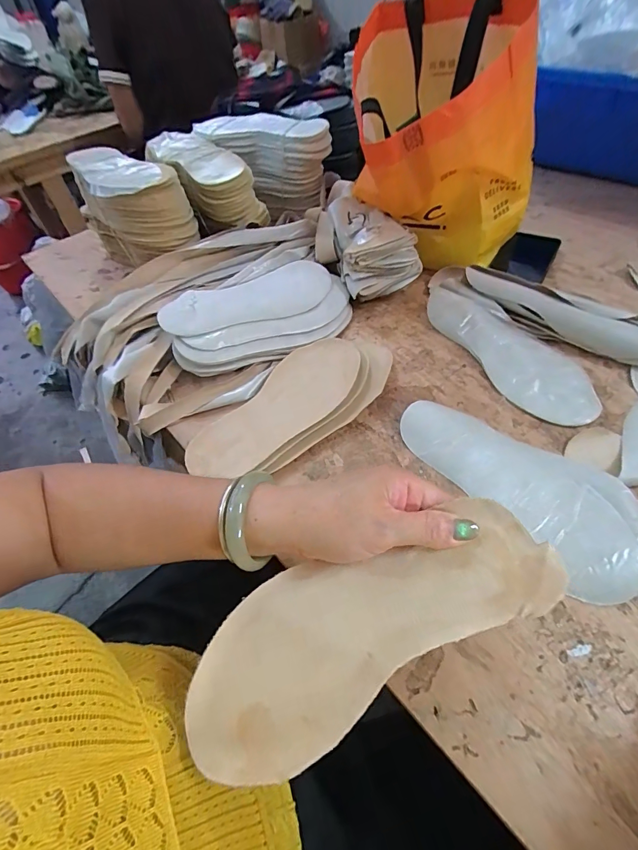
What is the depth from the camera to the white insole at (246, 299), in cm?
51.8
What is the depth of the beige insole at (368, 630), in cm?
24.7
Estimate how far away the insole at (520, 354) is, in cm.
46.7
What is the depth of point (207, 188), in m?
0.604
